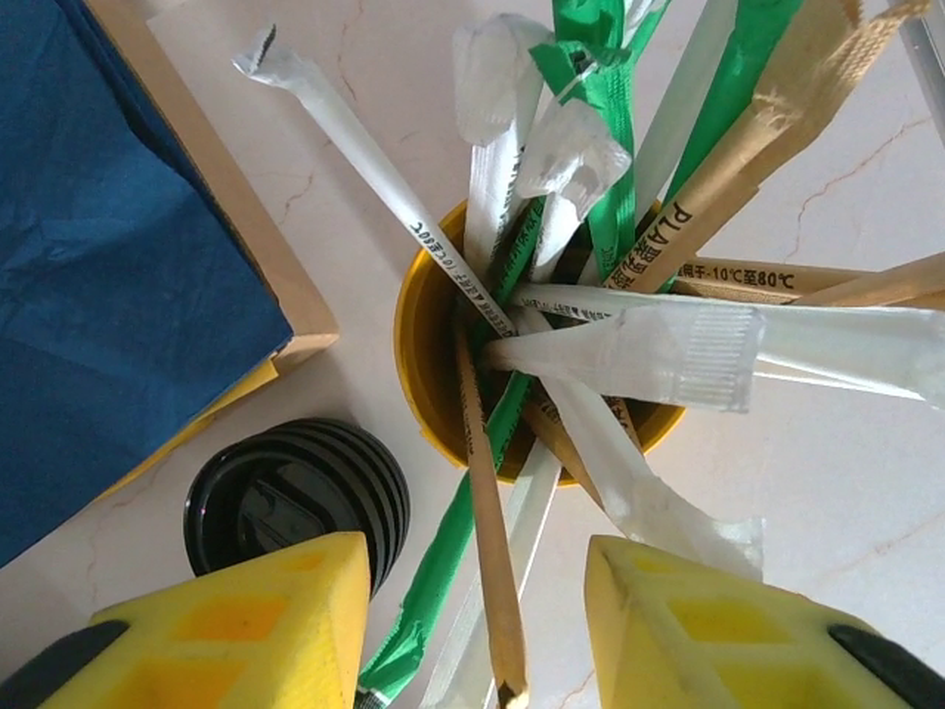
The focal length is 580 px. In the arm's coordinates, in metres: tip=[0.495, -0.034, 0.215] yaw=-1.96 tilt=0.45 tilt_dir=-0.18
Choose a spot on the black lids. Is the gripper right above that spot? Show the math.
Black lids: at (296, 495)
Going straight down, the gripper lands at: (503, 459)
Error right in the image ~ -0.095 m
Error up in the image ~ -0.032 m
Image right, in the arm's axes = (cos(yaw), sin(yaw)) = (cos(-1.96), sin(-1.96)) = (-0.379, -0.925)
Image up, in the arm's axes = (-sin(yaw), cos(yaw)) = (0.925, -0.379)
Move = error right * image right + error up * image up = -0.095 * (-0.379, -0.925) + (-0.032) * (0.925, -0.379) = (0.006, 0.100) m
New position = tip + move = (0.495, -0.034) + (0.006, 0.100) = (0.501, 0.066) m
Distance to move = sqrt(0.006**2 + 0.100**2) = 0.100 m
Lined up (within 0.02 m)? 0.100 >= 0.02, so no
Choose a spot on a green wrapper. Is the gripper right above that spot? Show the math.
Green wrapper: at (436, 584)
Going straight down, the gripper lands at: (503, 459)
Error right in the image ~ -0.014 m
Error up in the image ~ -0.023 m
Image right, in the arm's axes = (cos(yaw), sin(yaw)) = (cos(-1.96), sin(-1.96)) = (-0.379, -0.925)
Image up, in the arm's axes = (-sin(yaw), cos(yaw)) = (0.925, -0.379)
Move = error right * image right + error up * image up = -0.014 * (-0.379, -0.925) + (-0.023) * (0.925, -0.379) = (-0.016, 0.022) m
New position = tip + move = (0.495, -0.034) + (-0.016, 0.022) = (0.479, -0.012) m
Distance to move = sqrt((-0.016)**2 + 0.022**2) = 0.027 m
Lined up (within 0.02 m)? 0.027 >= 0.02, so no
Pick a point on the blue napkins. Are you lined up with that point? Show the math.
Blue napkins: at (104, 251)
Going straight down, the gripper lands at: (503, 459)
Error right in the image ~ -0.170 m
Error up in the image ~ 0.072 m
Image right, in the arm's axes = (cos(yaw), sin(yaw)) = (cos(-1.96), sin(-1.96)) = (-0.379, -0.925)
Image up, in the arm's axes = (-sin(yaw), cos(yaw)) = (0.925, -0.379)
Move = error right * image right + error up * image up = -0.170 * (-0.379, -0.925) + 0.072 * (0.925, -0.379) = (0.131, 0.130) m
New position = tip + move = (0.495, -0.034) + (0.131, 0.130) = (0.626, 0.096) m
Distance to move = sqrt(0.131**2 + 0.130**2) = 0.185 m
Lined up (within 0.02 m)? 0.185 >= 0.02, so no
